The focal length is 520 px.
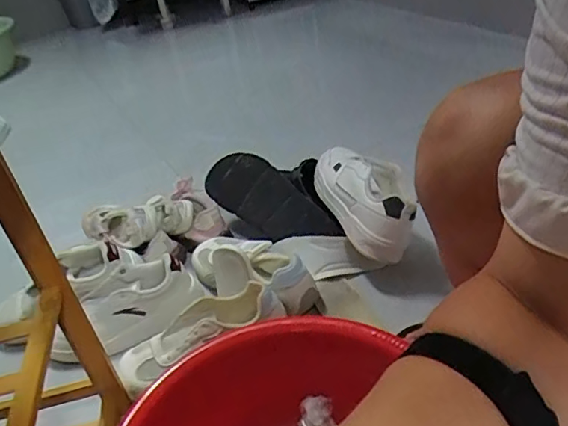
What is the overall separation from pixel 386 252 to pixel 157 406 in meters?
0.412

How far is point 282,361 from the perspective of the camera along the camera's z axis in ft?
2.106

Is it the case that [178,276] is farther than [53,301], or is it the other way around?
[178,276]

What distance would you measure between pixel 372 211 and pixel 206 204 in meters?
0.376

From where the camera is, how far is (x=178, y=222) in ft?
3.202

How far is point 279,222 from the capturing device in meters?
0.936

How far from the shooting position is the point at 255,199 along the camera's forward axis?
97.9 cm

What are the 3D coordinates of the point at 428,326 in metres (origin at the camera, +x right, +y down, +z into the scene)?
(0.082, 0.065, 0.294)

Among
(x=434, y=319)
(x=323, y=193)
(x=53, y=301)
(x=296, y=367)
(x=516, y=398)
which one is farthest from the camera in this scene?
(x=323, y=193)

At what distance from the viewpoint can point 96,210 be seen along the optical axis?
0.956 m

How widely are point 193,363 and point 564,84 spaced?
19.79 inches

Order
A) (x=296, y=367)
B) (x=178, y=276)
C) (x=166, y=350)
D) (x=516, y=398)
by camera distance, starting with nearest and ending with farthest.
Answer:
(x=516, y=398), (x=296, y=367), (x=166, y=350), (x=178, y=276)

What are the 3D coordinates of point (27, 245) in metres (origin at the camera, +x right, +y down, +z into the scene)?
(-0.261, 0.033, 0.526)

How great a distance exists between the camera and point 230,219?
100.4cm

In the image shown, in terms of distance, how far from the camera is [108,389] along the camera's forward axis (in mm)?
688

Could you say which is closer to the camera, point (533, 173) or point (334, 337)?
point (533, 173)

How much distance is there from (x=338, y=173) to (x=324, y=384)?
0.399 meters

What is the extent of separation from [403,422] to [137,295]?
0.624 meters

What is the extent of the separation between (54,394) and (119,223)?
0.367 meters

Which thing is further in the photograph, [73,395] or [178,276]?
[178,276]

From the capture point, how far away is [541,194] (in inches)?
9.96

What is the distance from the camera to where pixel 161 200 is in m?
1.003

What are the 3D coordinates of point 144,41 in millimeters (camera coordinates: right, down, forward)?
(-547, -673, 2028)
